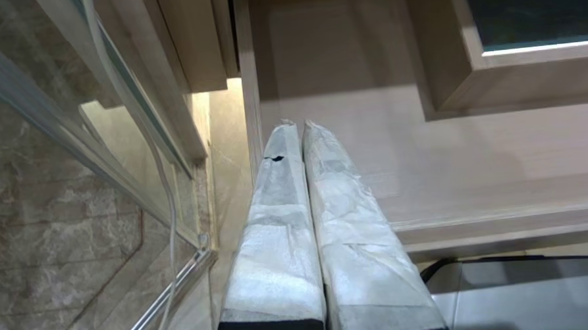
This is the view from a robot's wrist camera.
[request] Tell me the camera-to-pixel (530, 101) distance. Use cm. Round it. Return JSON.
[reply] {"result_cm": 61}
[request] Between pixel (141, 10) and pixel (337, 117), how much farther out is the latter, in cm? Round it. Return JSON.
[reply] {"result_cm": 20}
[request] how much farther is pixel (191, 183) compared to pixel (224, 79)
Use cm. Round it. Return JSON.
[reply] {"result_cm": 14}
